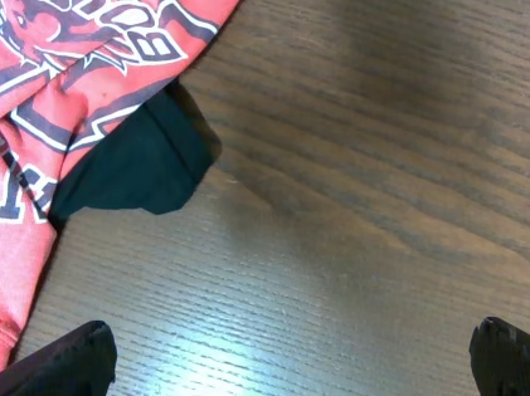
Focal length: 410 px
### from the fingertips, is the red T-shirt near (x=34, y=50) under 10 centimeters away
Answer in JSON.
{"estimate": false}

